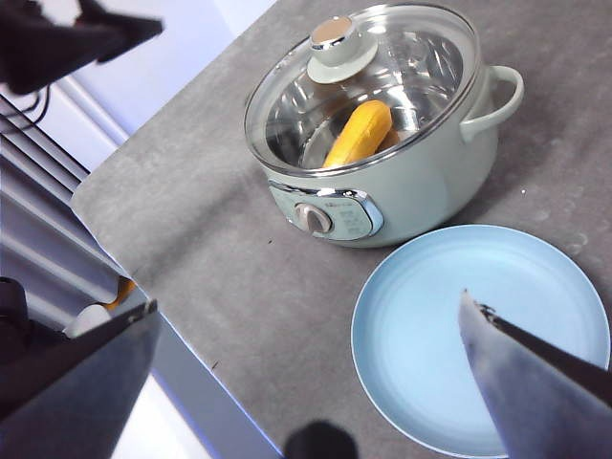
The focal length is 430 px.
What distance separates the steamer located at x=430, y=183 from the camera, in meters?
Around 0.377 meters.
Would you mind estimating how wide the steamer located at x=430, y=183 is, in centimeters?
Just about 24.0 centimeters.
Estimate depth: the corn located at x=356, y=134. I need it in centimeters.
About 45.8 centimeters.
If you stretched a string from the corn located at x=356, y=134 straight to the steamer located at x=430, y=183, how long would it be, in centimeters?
It's about 11.6 centimeters.
